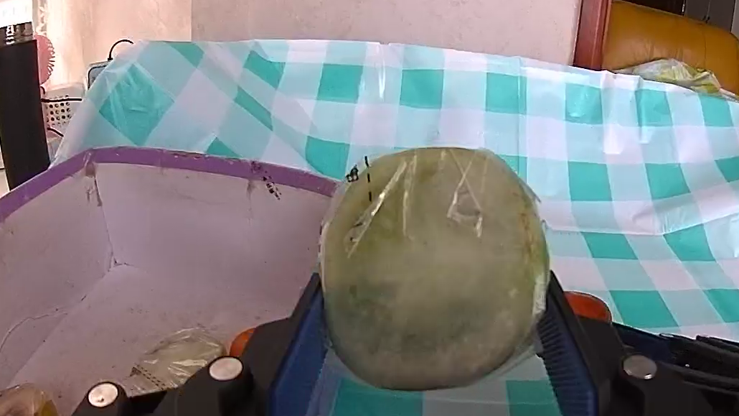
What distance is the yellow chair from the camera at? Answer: 140.2 centimeters
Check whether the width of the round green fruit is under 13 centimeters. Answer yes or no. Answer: yes
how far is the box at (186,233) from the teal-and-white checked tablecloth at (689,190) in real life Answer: 57.8 centimeters
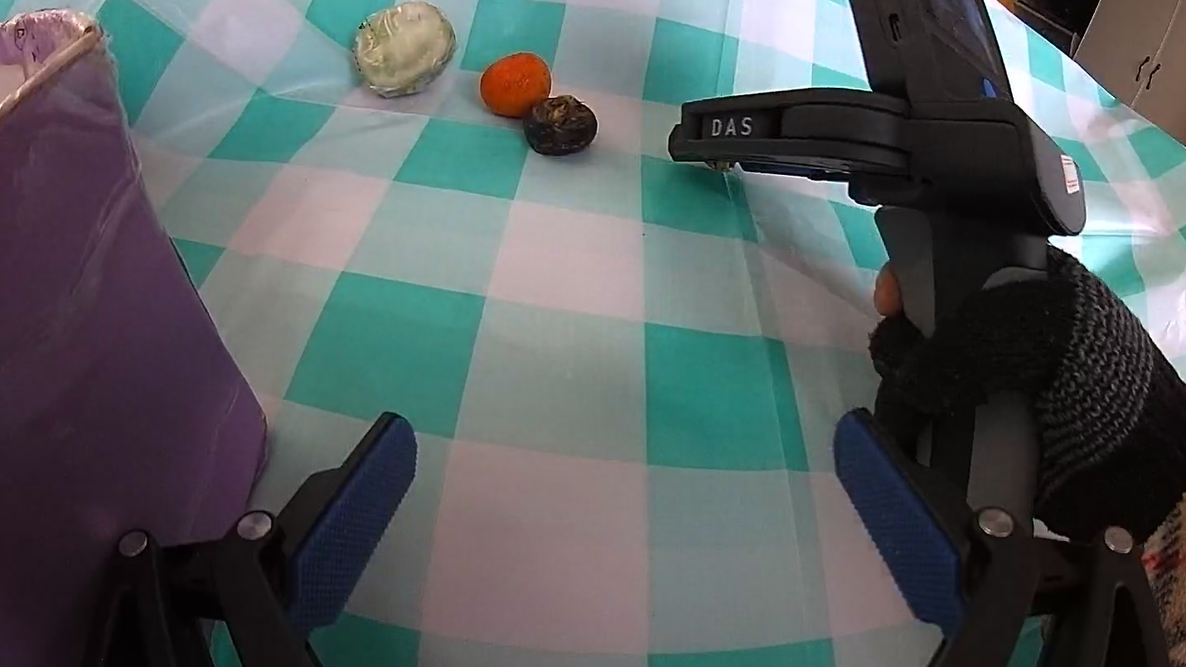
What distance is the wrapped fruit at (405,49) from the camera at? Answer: 24.2 centimeters
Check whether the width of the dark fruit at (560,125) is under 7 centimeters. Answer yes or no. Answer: yes
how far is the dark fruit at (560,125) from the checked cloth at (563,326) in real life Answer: 10.9 centimeters
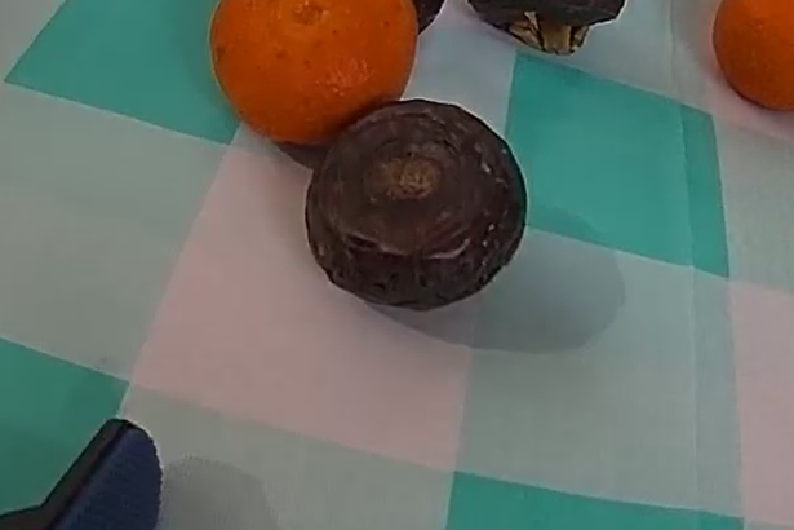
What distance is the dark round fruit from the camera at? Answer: 13.5 centimeters
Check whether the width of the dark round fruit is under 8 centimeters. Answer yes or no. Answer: yes
